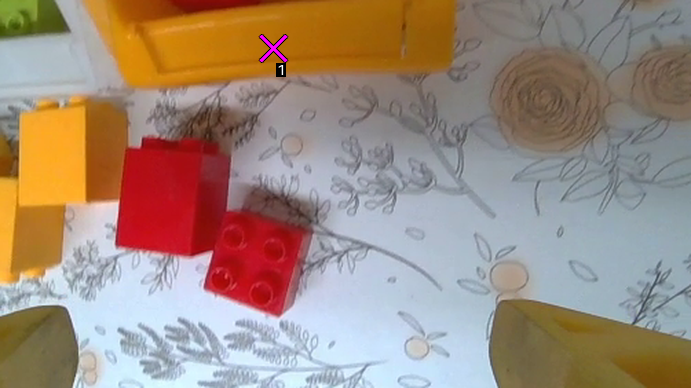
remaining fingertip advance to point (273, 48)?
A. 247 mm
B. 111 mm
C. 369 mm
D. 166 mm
B
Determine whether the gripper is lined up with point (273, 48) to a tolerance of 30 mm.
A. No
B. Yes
B
